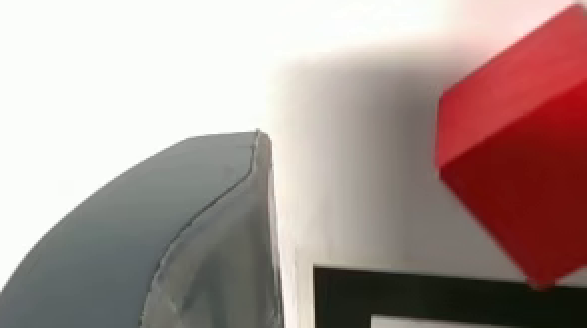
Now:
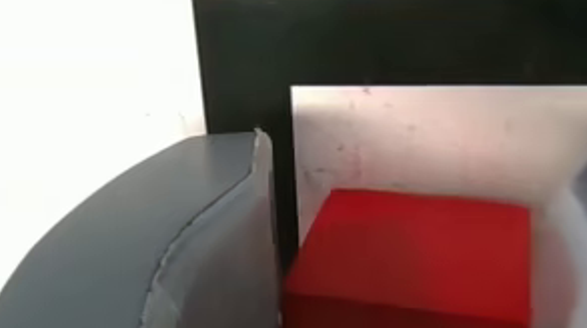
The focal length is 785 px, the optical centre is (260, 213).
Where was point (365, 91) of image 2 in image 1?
[417, 322]
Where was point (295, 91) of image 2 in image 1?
[373, 318]
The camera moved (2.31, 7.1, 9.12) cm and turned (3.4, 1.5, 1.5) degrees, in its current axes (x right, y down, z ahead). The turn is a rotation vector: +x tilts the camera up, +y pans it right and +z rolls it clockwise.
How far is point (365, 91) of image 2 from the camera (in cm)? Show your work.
In image 1: (417, 322)
Lens distortion: small
Corrected for the turn = (417, 322) rotated by (-3.4, -1.5, -1.5) degrees = (401, 365)
Shift in y = 365 - 91 = 274 px
Pixels from centre = 365 - 213 = 152 px
Depth = (focal length × move down - pixels from centre × move ahead) / shift = (785 × 7.1 - 152 × 9.12) / 274 = (5573.5 - 1386.24) / 274 = 4187.26 / 274 = 15.3 cm
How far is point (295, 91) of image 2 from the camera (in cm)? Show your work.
In image 1: (373, 318)
Lens distortion: small
Corrected for the turn = (373, 318) rotated by (-3.4, -1.5, -1.5) degrees = (356, 363)
Shift in y = 363 - 91 = 272 px
Pixels from centre = 363 - 213 = 150 px
Depth = (focal length × move down - pixels from centre × move ahead) / shift = (785 × 7.1 - 150 × 9.12) / 272 = (5573.5 - 1368) / 272 = 4205.5 / 272 = 15.5 cm
